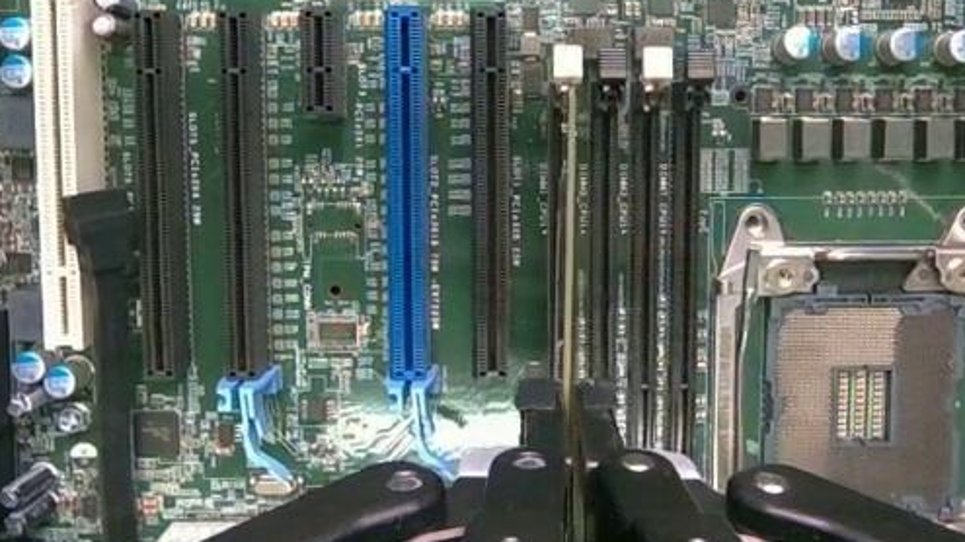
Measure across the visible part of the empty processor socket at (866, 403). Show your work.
True size ≈ 4.9 cm
Edge pixels: (770, 401), (955, 405)
Apparent size = √((955 − 770)² + (405 − 401)²) = 185 px
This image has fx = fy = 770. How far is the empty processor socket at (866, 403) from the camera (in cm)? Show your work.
Distance from the camera = focal length × true size ÷ apparent size = 770 × 4.9 ÷ 185 = 20.4 cm
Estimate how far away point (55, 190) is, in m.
0.180
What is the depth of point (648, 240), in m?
0.194
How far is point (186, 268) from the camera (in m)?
0.194
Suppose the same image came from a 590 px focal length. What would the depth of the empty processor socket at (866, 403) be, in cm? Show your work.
Distance from the camera = focal length × true size ÷ apparent size = 590 × 4.9 ÷ 185 = 15.6 cm
